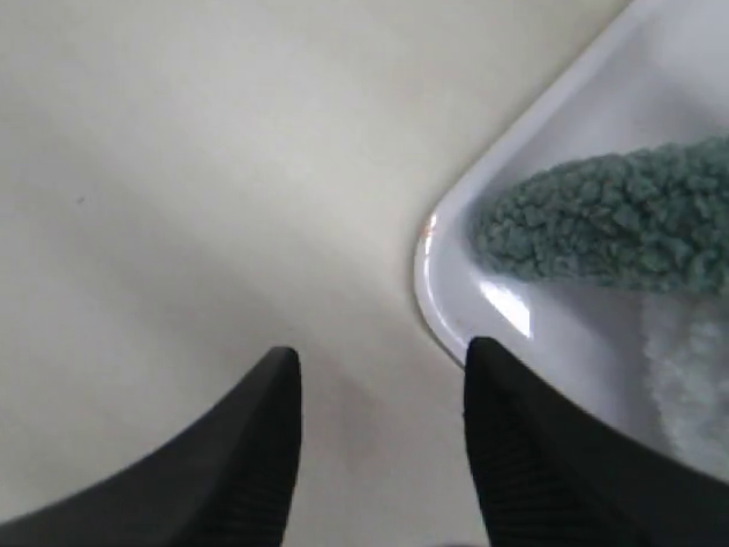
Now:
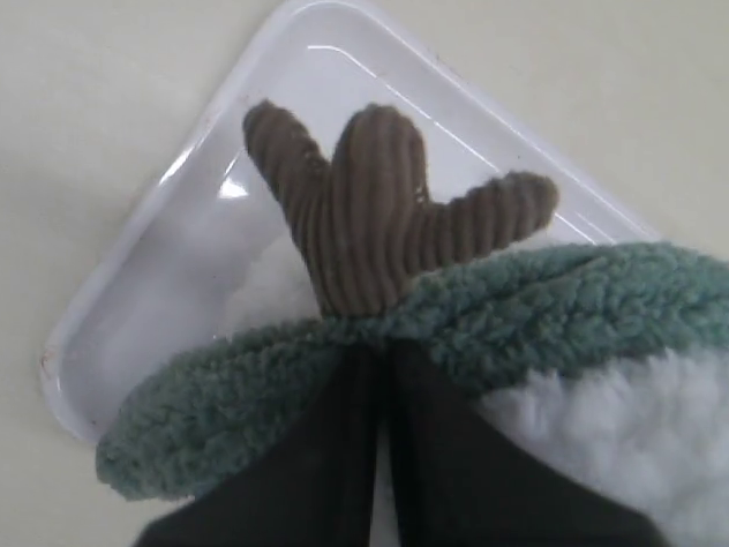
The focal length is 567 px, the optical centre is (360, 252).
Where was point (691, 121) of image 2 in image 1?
out of view
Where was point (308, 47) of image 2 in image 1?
out of view
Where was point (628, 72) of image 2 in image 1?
out of view
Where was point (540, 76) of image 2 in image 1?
out of view
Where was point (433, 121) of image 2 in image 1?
out of view
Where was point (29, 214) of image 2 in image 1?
[533, 73]
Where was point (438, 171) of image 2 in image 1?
out of view
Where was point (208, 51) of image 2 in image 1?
out of view
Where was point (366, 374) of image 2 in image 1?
on the gripper
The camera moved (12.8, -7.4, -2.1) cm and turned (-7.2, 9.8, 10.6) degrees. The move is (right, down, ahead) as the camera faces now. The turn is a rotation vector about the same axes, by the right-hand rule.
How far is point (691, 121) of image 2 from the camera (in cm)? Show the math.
Same point in image 1: out of view, so can't triangulate
Estimated depth ≈ 27.1 cm
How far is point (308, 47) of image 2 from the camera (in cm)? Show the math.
Same point in image 1: out of view, so can't triangulate
Estimated depth ≈ 22.3 cm
